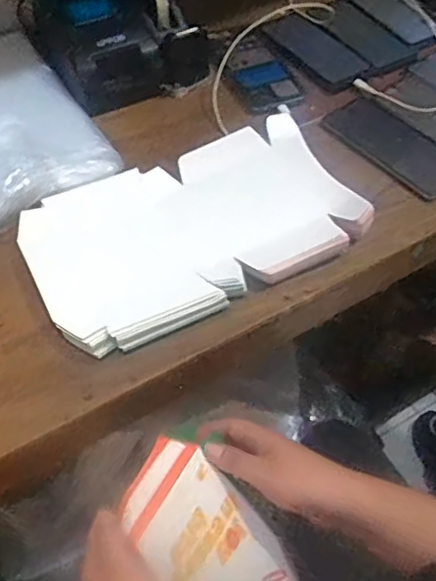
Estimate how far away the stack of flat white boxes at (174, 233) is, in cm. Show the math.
Opposite edges: (50, 319), (353, 190)
True size ≈ 32.8 cm
Size in the image = √((353 − 50)² + (319 − 190)²) = 329 px
Focal length ≈ 590 px
Depth = focal length × true size / size in the image = 590 × 32.8 / 329 = 58.8 cm
